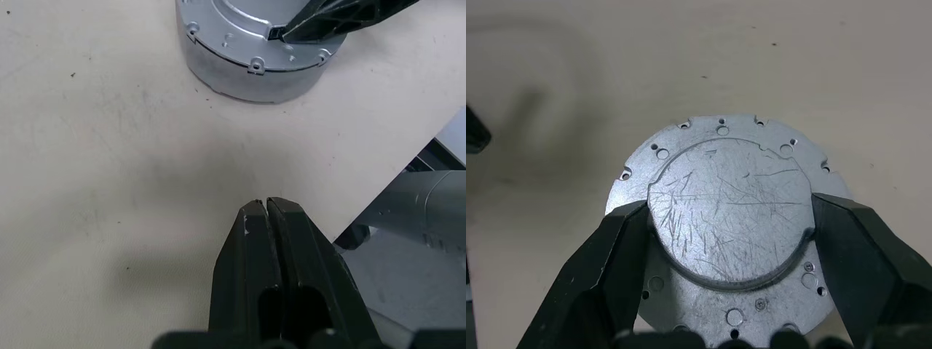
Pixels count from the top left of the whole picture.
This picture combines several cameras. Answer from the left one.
Query: What is the depth value of the motor housing seen at (247, 69)? Answer in inches.
Result: approx. 5.1 inches
Query: Estimate the camera's range to the spot at pixel (5, 90). Answer in inches.
Result: approx. 5.1 inches
Query: Tell me how far into the scene the spot at pixel (68, 54) sits, measured from the camera. Answer in inches.
Result: approx. 5.6 inches
Query: Estimate the camera's range to the spot at pixel (191, 85). Answer in inches.
Result: approx. 5.8 inches
Query: Distance, the spot at pixel (431, 91) to the motor housing seen at (247, 69)? Answer in inches.
Result: approx. 5.0 inches
Query: the depth at the spot at pixel (159, 204)? Answer in inches.
Result: approx. 4.9 inches
Query: What is the true 3D distance from the spot at pixel (68, 54) to the spot at pixel (159, 204)? Answer in inches.
Result: approx. 3.6 inches
